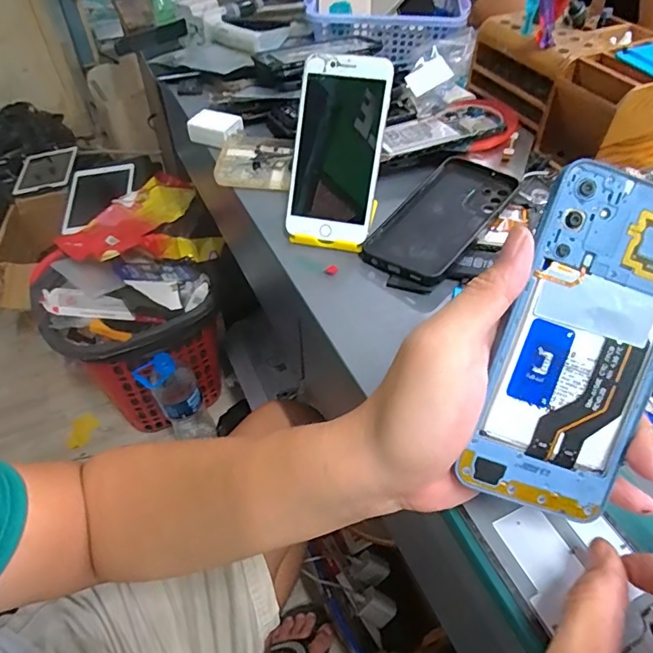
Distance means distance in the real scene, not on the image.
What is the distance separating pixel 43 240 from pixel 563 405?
157.2 cm

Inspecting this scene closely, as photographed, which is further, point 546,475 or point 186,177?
point 186,177

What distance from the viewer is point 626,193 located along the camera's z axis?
22.2 centimetres

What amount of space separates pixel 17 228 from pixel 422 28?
129.1 centimetres

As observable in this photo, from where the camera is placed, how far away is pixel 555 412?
231 mm

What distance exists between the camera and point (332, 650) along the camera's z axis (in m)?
0.851

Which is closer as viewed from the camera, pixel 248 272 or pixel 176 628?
pixel 176 628

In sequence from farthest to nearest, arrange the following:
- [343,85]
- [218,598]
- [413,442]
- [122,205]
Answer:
[122,205] > [218,598] > [343,85] > [413,442]

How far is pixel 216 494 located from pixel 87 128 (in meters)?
2.155

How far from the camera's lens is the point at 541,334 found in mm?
227

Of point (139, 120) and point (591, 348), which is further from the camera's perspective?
point (139, 120)

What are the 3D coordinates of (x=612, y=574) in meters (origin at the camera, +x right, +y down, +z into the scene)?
(0.129, 0.112, 0.221)

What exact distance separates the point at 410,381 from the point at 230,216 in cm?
87.5

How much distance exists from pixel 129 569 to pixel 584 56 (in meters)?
0.605

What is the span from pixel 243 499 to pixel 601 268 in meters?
0.221

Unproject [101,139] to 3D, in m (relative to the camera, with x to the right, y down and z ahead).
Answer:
(-0.939, -0.780, 2.047)

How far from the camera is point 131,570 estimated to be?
33.7 centimetres

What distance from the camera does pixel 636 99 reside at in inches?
17.39

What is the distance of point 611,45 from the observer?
50.6cm

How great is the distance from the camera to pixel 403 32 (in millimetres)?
672

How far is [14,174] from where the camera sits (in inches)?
64.08

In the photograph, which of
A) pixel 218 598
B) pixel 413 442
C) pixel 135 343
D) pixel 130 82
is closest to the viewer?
pixel 413 442

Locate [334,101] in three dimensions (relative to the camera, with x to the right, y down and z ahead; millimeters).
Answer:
(7, -197, 428)
